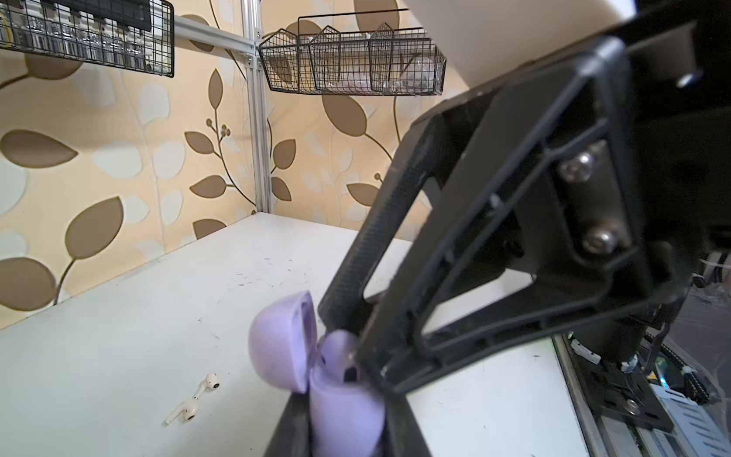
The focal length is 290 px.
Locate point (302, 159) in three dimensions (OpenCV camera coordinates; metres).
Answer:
(-0.183, -0.184, 0.830)

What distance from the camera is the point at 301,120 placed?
794 millimetres

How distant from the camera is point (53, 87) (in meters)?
0.405

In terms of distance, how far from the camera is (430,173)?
0.104 m

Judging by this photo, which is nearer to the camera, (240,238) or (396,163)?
(396,163)

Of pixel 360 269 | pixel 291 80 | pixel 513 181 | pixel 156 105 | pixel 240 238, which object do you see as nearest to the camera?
pixel 513 181

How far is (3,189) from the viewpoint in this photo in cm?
37.3

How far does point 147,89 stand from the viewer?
1.752 feet

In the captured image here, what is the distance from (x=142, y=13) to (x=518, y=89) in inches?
19.24

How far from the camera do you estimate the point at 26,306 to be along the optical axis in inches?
16.18

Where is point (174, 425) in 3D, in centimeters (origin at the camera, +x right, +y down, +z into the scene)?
(-18.9, 18.2, 27.6)

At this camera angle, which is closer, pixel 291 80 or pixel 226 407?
pixel 226 407

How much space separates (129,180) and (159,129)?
0.375 feet

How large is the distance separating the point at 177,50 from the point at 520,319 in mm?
753

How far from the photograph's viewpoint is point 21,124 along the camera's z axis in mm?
380

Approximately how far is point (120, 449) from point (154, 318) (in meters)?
0.190

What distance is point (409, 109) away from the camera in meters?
0.697

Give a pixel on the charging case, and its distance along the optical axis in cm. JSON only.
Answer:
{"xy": [345, 439], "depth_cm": 6.9}
